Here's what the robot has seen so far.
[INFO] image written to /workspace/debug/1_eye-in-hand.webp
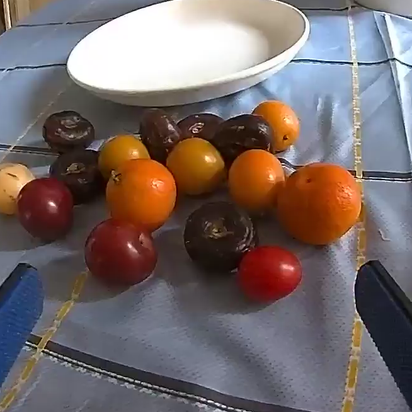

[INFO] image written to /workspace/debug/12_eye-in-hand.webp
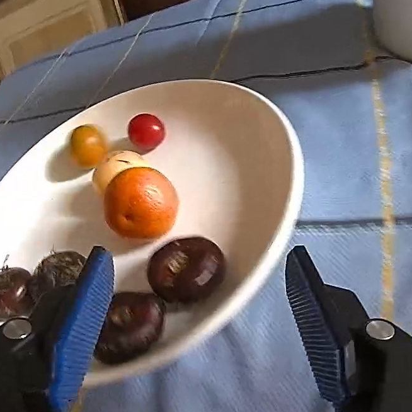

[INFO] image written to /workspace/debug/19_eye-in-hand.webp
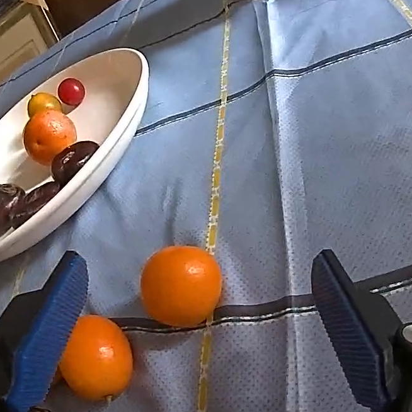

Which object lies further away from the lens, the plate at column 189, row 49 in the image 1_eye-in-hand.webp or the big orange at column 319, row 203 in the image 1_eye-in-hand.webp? The plate is farther.
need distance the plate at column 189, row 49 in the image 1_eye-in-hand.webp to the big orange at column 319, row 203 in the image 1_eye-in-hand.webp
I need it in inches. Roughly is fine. approx 11 inches
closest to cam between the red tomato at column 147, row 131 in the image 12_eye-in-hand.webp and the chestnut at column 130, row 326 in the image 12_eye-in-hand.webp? The chestnut is in front.
